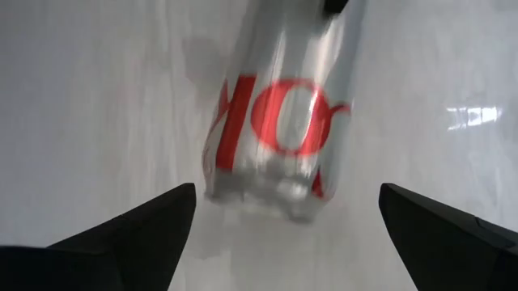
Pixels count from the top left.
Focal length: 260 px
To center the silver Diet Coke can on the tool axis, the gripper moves 0.6 cm to the left and 2.1 cm up.
